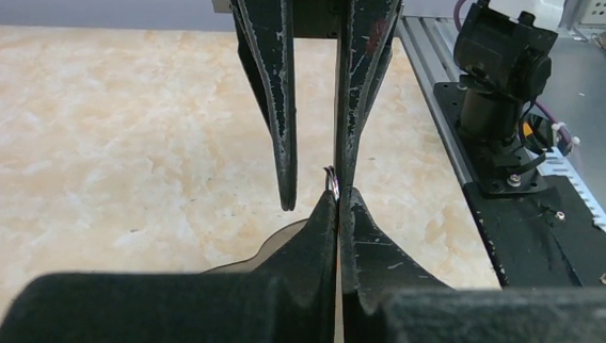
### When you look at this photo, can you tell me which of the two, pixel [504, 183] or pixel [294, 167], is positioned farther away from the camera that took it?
pixel [504, 183]

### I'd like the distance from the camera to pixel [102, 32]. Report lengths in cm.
67 centimetres

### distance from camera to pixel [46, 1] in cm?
71 centimetres

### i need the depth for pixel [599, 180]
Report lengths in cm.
47 centimetres

